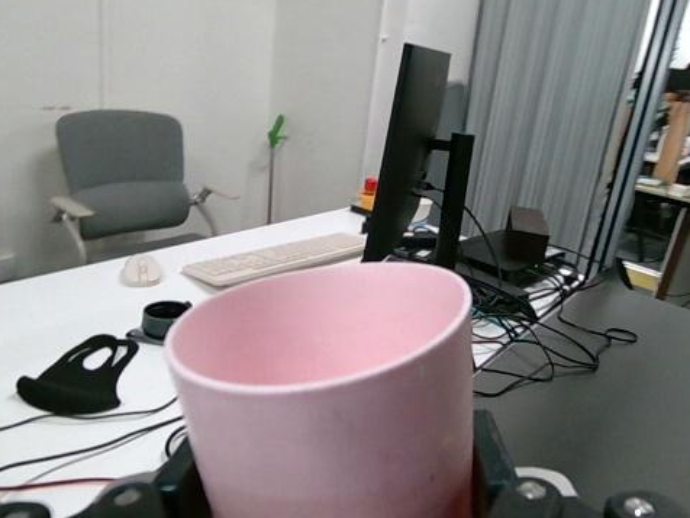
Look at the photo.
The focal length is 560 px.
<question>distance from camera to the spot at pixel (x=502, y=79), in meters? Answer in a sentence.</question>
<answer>The spot at pixel (x=502, y=79) lies at roughly 2.470m from the camera.</answer>
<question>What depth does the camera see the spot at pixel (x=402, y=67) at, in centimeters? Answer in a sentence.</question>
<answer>The range from the camera to the spot at pixel (x=402, y=67) is 71.0cm.</answer>
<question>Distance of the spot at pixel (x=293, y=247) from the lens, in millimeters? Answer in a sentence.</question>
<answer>The depth of the spot at pixel (x=293, y=247) is 1272mm.</answer>
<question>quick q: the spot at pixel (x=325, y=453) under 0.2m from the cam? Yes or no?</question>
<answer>yes</answer>
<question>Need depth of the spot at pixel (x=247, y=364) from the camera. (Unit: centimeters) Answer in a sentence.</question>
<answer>Along the camera's viewing axis, the spot at pixel (x=247, y=364) is 14.7cm out.</answer>
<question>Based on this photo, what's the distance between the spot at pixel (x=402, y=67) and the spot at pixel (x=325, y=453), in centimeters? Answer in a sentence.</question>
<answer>The distance separating the spot at pixel (x=402, y=67) and the spot at pixel (x=325, y=453) is roughly 67.5cm.</answer>
